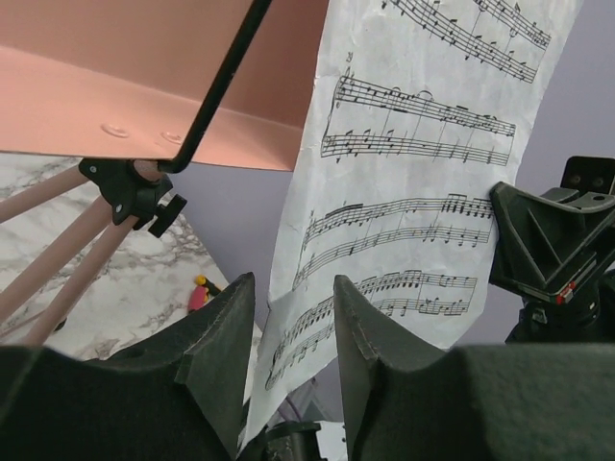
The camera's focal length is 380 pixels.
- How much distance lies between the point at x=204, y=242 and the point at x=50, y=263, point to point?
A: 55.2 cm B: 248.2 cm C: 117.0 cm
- A
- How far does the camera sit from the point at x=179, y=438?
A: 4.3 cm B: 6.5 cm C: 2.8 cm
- B
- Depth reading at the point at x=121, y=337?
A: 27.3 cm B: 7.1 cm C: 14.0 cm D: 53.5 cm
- D
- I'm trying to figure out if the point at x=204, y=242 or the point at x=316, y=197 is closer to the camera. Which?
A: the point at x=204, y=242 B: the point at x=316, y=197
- B
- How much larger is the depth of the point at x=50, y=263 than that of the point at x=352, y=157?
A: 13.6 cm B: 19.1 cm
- A
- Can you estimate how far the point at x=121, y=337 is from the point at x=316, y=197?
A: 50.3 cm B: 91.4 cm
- A
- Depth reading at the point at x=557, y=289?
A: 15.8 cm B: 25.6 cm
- B
